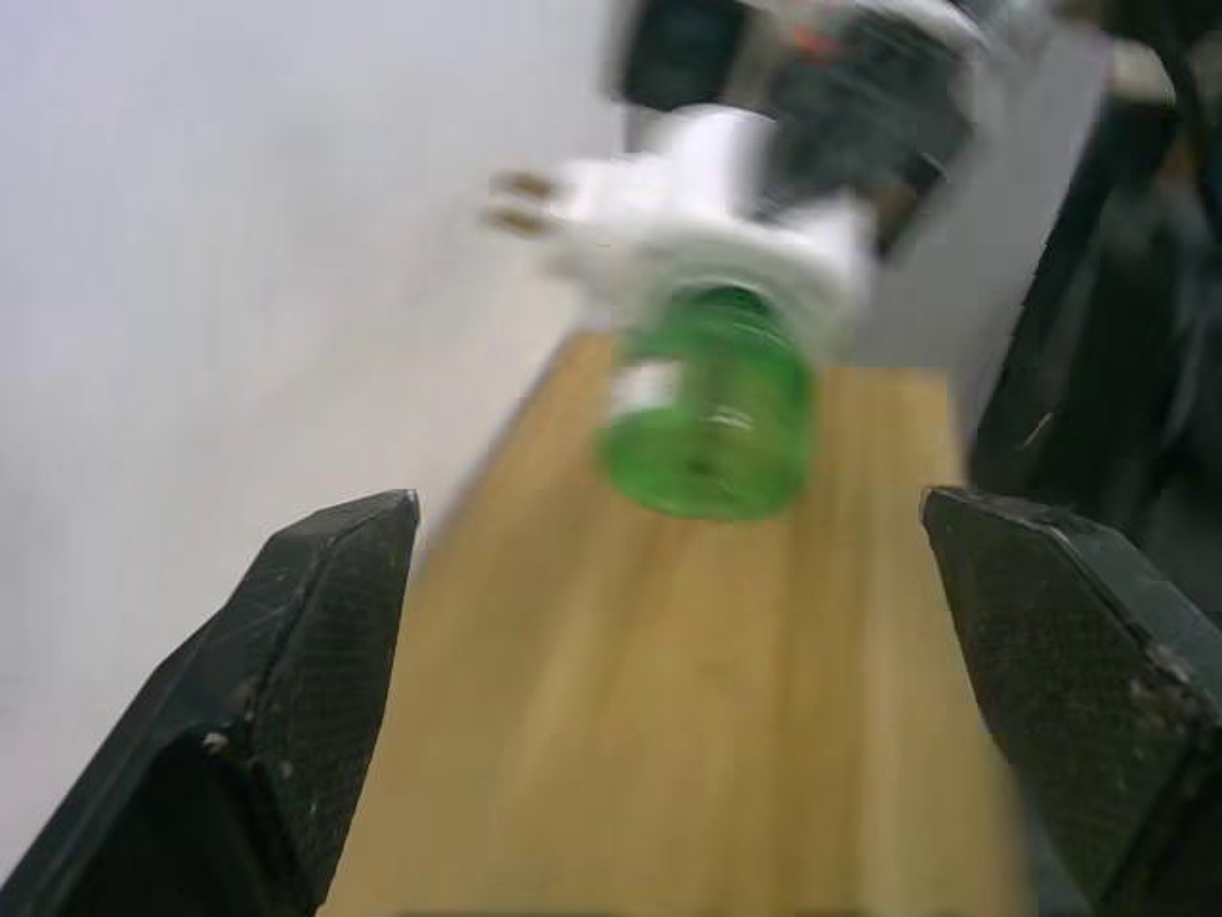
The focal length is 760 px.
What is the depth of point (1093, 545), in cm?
7.5
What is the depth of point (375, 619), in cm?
8.6
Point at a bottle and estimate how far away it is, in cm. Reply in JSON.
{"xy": [707, 438], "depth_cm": 14.6}
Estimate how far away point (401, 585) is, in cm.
9.7
